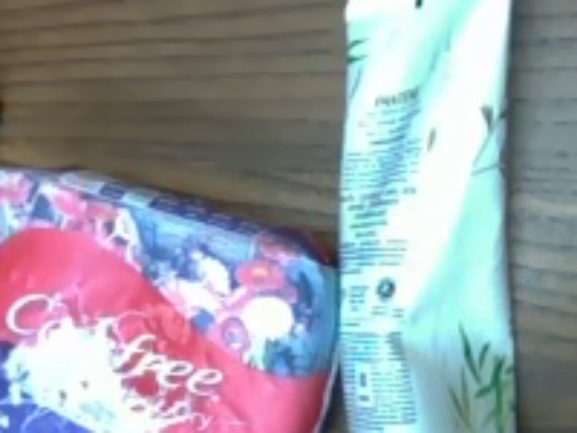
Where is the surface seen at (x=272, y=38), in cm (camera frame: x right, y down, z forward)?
(-0.7, -6.4, 35.1)

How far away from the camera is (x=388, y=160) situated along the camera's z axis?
29.6 cm

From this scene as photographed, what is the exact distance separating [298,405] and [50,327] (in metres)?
0.084

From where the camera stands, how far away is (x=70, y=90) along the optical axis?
0.373 metres

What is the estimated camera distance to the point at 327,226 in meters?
0.342

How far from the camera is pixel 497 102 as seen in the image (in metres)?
0.285

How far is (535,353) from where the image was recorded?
32.0 cm

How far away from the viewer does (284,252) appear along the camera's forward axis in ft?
0.948

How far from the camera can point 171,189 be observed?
1.178 feet

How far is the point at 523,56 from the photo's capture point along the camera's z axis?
12.89 inches

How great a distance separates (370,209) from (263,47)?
9.0 cm

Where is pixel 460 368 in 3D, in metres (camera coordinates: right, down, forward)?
(0.052, 0.047, 0.290)

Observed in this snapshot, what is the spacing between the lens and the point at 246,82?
1.159 ft

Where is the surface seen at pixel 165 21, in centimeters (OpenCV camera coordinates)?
(-4.8, -7.4, 36.3)

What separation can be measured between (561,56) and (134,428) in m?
0.186
